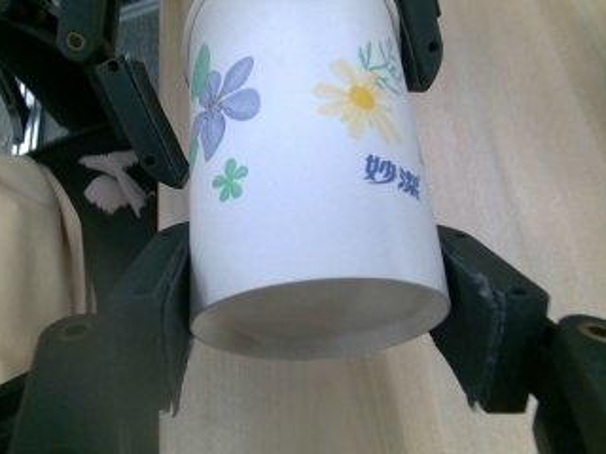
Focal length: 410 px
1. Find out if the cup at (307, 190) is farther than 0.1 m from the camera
no
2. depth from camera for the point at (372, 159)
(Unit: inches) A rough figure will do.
3 in
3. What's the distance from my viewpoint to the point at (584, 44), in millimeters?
184 mm
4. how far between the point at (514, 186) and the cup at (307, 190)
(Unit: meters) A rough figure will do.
0.14 m
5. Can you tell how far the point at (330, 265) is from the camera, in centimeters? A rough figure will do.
6 cm
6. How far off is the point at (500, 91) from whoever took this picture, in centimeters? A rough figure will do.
18 cm
